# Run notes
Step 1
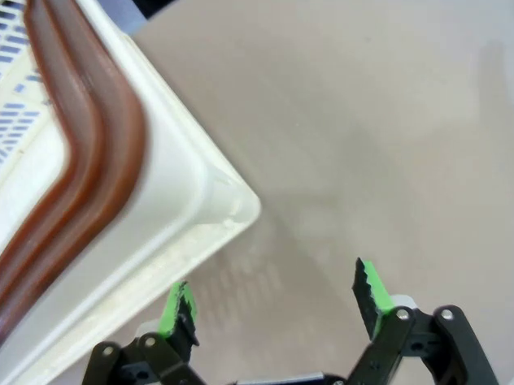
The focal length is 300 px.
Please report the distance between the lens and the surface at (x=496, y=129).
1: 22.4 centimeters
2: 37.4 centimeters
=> 1
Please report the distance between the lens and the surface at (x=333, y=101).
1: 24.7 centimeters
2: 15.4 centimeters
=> 1
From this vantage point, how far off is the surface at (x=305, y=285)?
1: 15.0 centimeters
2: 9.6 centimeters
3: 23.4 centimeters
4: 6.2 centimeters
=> 3
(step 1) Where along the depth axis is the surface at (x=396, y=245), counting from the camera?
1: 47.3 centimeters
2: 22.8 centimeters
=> 2
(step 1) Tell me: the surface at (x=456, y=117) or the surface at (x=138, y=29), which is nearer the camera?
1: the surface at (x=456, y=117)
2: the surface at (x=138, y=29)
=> 1
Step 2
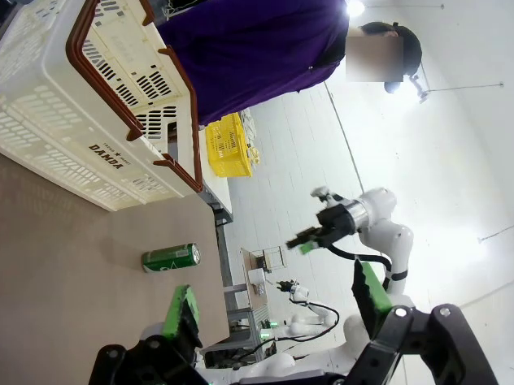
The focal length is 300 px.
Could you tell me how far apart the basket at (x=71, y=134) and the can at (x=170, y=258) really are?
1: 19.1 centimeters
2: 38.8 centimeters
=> 2
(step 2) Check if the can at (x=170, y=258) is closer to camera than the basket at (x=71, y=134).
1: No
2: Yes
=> 1
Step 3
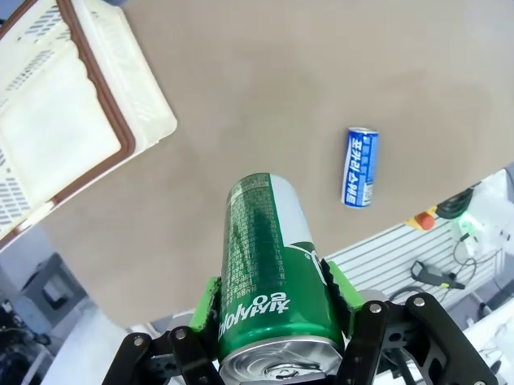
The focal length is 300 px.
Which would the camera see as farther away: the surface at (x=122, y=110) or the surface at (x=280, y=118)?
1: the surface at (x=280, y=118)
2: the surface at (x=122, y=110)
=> 1
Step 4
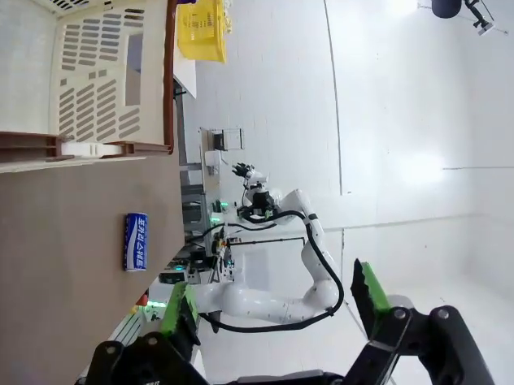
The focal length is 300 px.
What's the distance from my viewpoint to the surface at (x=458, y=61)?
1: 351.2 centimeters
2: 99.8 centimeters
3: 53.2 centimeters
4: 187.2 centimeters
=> 1
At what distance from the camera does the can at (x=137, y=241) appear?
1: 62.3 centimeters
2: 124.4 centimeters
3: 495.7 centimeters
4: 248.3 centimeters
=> 1
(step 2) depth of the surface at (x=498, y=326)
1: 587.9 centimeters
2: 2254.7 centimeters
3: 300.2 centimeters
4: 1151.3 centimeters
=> 3
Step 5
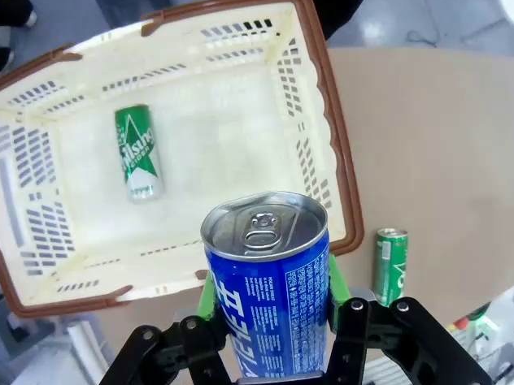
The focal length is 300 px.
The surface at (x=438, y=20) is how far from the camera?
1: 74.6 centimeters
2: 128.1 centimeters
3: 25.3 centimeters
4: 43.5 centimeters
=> 2
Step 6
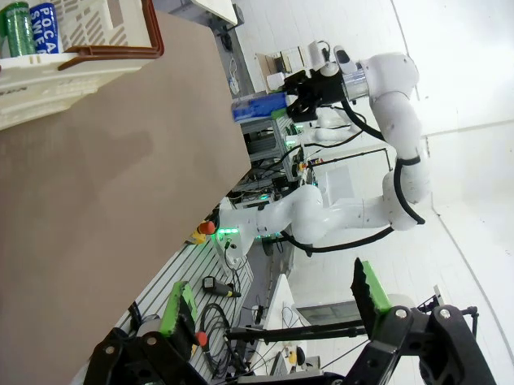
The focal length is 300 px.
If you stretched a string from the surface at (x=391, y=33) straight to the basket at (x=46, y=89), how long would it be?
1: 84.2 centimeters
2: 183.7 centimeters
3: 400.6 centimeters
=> 3
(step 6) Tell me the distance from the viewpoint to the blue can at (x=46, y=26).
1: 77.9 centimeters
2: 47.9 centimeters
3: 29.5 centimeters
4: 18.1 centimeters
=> 3
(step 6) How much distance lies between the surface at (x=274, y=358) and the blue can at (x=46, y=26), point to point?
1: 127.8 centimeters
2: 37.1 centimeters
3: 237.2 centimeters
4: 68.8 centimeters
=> 1
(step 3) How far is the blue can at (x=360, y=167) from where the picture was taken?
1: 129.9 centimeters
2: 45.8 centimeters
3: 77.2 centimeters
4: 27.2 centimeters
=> 2
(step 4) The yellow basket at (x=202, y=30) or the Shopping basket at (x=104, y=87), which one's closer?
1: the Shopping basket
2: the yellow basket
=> 1
